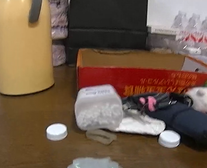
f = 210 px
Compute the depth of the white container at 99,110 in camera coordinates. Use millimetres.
282
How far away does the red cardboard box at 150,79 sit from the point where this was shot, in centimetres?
39.9
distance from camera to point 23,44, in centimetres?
40.7
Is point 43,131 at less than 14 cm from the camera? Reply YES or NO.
NO
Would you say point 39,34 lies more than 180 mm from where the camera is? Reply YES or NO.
YES
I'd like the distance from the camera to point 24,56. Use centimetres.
41.5
